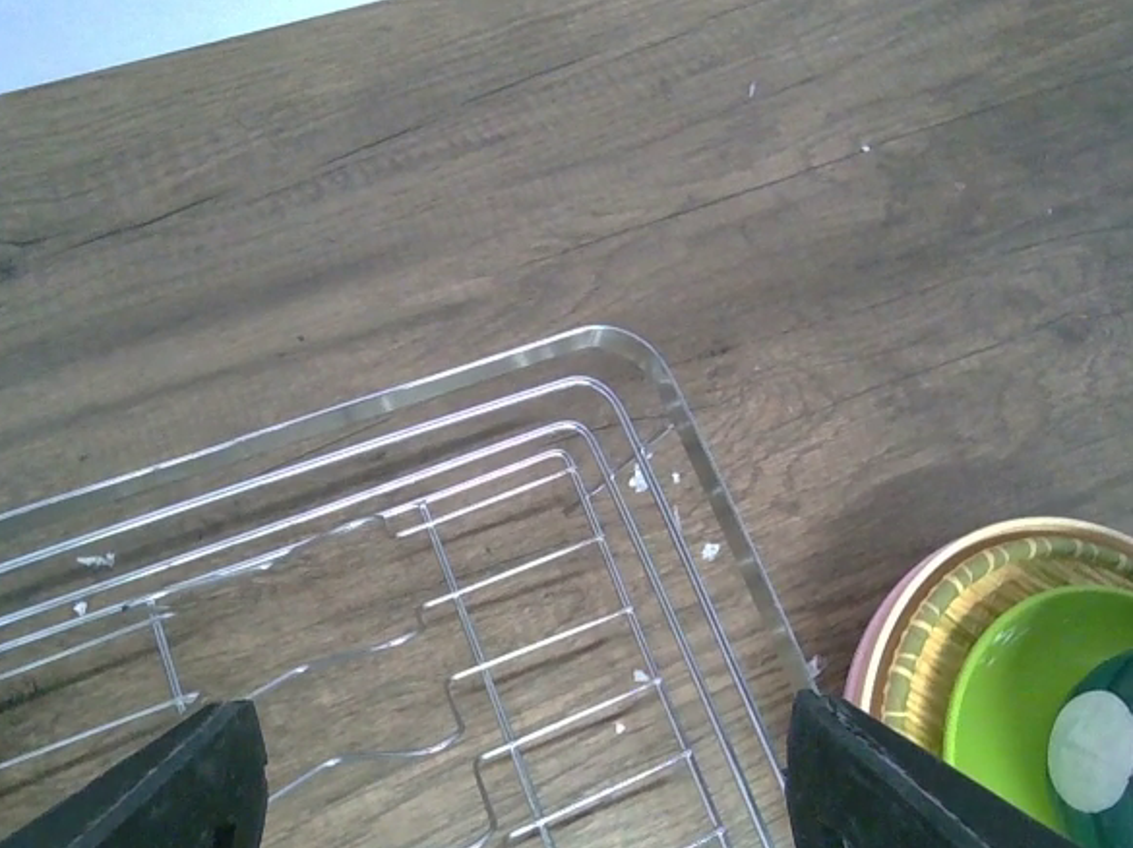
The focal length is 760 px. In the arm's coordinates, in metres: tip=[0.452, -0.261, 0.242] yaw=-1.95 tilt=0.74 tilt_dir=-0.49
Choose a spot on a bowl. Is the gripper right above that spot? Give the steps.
Bowl: pixel (1044, 645)
Going straight down, the gripper lands at: (471, 713)
Error right in the image ~ 0.221 m
Error up in the image ~ 0.023 m
Image right, in the arm's axes = (cos(yaw), sin(yaw)) = (cos(-1.95), sin(-1.95)) = (-0.370, -0.929)
Image up, in the arm's axes = (-sin(yaw), cos(yaw)) = (0.929, -0.370)
Move = error right * image right + error up * image up = 0.221 * (-0.370, -0.929) + 0.023 * (0.929, -0.370) = (-0.060, -0.214) m
Target = tip + move = (0.452, -0.261) + (-0.060, -0.214) = (0.392, -0.475) m
Length of the move = sqrt((-0.060)**2 + (-0.214)**2) = 0.222 m
Lined up (within 0.02 m)? 0.222 >= 0.02, so no
